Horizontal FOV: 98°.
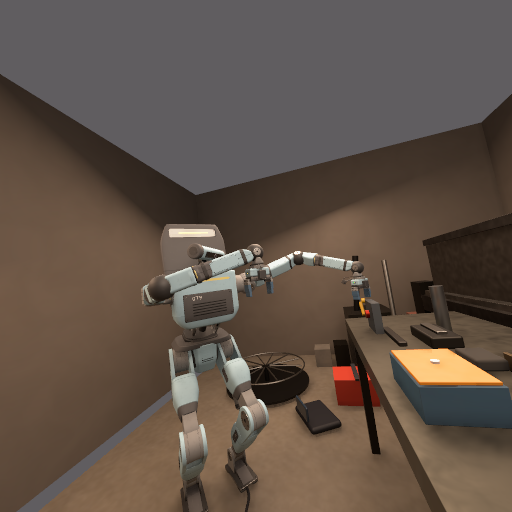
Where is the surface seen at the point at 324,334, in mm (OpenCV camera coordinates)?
(1019, 1167, 3284)

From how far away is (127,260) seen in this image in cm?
240.2

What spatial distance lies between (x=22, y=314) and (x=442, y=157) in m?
4.745

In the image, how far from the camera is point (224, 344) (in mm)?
1493

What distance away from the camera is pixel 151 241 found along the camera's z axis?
9.174ft

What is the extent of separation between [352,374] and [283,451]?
3.044ft

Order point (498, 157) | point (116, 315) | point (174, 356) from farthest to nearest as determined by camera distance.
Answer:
point (498, 157), point (116, 315), point (174, 356)

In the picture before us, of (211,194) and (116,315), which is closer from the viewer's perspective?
(116,315)

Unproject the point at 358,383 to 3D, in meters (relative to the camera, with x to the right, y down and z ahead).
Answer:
(0.910, 1.132, 1.960)

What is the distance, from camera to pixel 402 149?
3164 mm

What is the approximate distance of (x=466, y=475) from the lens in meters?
0.361

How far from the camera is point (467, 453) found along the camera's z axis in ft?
1.315

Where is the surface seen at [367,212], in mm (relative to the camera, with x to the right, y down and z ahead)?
(1634, -637, 3236)

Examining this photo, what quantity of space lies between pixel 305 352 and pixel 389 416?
9.701 ft

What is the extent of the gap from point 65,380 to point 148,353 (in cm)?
84.6

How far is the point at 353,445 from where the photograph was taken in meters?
1.524

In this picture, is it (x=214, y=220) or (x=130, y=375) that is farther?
(x=214, y=220)

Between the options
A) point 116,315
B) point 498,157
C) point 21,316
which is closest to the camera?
point 21,316

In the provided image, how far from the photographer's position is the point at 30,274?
1.582 meters

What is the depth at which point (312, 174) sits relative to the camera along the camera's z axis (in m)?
3.500

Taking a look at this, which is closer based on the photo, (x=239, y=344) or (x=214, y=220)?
(x=239, y=344)

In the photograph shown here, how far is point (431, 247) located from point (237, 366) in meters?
2.141

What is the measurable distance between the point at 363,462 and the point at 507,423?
4.425 ft
